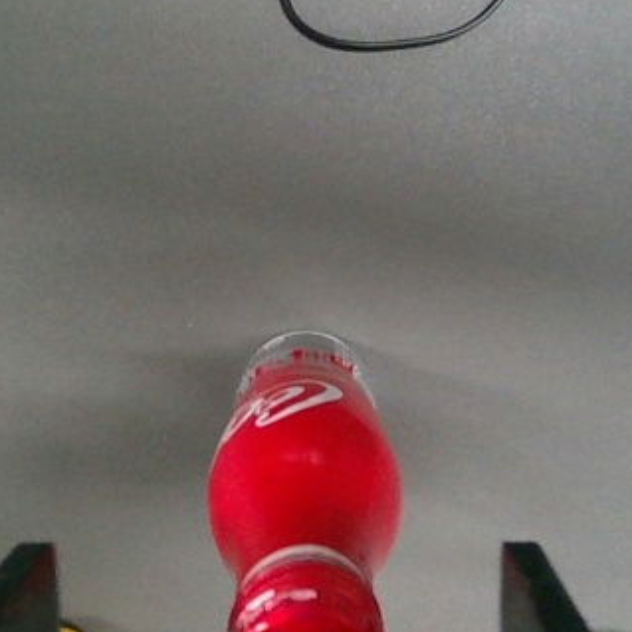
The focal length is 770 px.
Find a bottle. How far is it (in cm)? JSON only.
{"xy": [306, 482], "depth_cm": 17.0}
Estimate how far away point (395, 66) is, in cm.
28.8
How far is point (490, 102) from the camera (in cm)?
29.1
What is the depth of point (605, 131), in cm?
29.3
